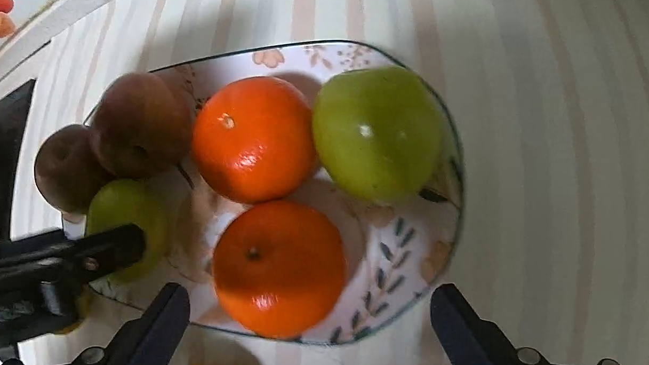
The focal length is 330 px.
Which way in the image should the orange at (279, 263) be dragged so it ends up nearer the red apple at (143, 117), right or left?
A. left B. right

A

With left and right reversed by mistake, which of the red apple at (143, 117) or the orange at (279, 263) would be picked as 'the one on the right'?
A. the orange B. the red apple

B

